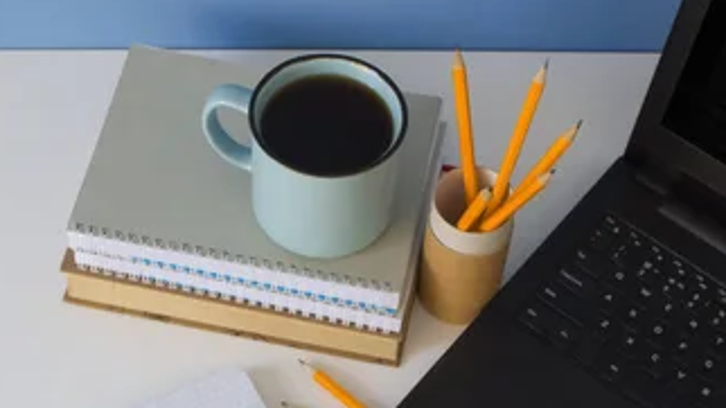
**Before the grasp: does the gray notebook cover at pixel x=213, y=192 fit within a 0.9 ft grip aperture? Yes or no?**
yes

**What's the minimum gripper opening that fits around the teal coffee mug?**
0.3 ft

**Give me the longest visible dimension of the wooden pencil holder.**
0.3 ft

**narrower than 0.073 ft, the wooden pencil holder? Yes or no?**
no

